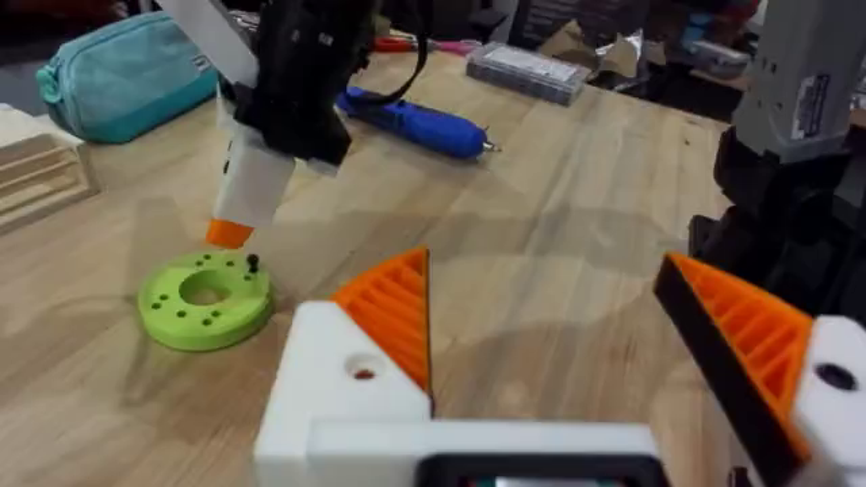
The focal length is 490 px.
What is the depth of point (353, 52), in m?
0.284
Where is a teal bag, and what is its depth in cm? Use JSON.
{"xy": [127, 75], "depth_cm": 52.3}
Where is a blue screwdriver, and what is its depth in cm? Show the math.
Pixel: (430, 127)
Opposite edges: (411, 141), (423, 106)
Size in the image = sqrt((423 - 411)^2 + (141 - 106)^2) = 37 px
Real size: about 4.4 cm
Depth = focal length * real size / size in the image = 490 * 4.4 / 37 = 58.3 cm
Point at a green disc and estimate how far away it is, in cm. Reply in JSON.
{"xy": [203, 296], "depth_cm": 36.7}
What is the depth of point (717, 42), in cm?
188.6
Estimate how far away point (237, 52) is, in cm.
27.5
